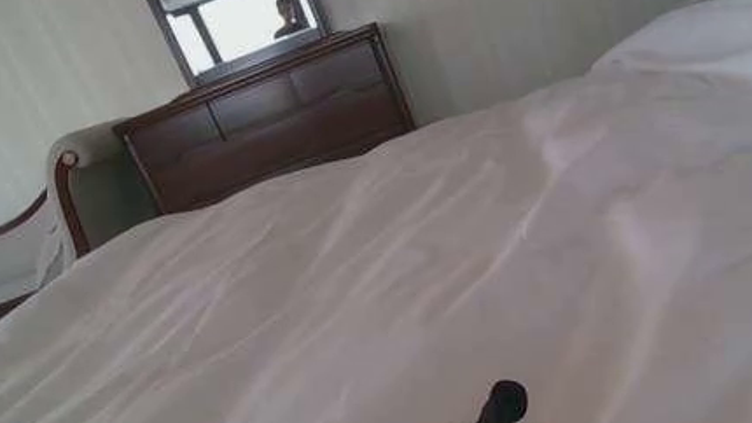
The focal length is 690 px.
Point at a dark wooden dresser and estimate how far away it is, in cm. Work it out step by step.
Pixel: (310, 107)
Edges: (142, 174), (394, 76)
Span in pixels = sqrt((394 - 142)^2 + (174 - 76)^2) = 270 px
Actual span: about 113.3 cm
Depth = focal length * actual span / span in pixels = 690 * 113.3 / 270 = 289.5 cm
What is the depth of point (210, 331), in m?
0.615
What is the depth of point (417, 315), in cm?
48.6
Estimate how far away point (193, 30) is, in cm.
308.8
